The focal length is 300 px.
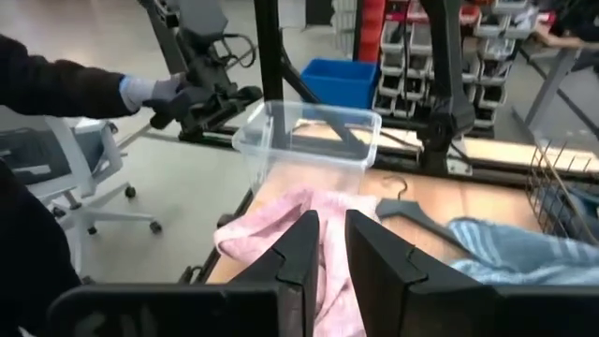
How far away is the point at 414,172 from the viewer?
27.28 inches

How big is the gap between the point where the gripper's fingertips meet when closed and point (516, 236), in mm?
447

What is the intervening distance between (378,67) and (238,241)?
7.353 ft

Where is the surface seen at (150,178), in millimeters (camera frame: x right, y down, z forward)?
(-1064, 58, 2122)

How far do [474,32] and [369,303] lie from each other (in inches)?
92.04

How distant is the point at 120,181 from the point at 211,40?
204.9 centimetres

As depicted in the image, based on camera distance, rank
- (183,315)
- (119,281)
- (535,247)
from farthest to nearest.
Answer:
1. (119,281)
2. (535,247)
3. (183,315)

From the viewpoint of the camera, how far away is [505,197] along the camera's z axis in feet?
2.05

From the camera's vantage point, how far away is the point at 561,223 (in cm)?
50.5

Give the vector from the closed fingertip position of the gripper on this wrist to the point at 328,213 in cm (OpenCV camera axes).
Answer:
(3.3, 4.8, 35.1)

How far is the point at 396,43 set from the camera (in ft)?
7.03

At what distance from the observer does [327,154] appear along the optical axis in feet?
2.28

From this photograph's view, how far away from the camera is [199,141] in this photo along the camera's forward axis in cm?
80.8

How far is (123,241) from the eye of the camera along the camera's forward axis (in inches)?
66.10

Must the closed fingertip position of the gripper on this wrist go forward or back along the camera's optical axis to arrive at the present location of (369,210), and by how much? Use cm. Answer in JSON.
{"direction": "forward", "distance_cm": 34.7}

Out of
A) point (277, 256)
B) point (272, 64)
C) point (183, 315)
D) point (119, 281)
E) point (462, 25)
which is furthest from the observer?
point (462, 25)

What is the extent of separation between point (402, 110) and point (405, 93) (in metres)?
0.20

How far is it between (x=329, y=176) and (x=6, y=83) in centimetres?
52.4

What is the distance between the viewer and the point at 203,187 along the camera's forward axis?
2026 millimetres

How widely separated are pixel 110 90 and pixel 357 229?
1.677 ft

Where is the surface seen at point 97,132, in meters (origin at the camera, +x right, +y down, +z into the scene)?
(-0.866, -0.161, 1.274)

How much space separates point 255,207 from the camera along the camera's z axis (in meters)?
0.62

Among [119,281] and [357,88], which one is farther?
[357,88]

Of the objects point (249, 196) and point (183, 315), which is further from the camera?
point (249, 196)

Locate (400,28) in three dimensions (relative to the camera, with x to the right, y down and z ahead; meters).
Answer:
(0.695, -0.989, 2.091)

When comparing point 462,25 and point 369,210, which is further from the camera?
point 462,25

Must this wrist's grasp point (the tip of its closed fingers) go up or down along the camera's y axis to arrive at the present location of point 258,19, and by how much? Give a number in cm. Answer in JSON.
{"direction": "up", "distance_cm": 30.2}
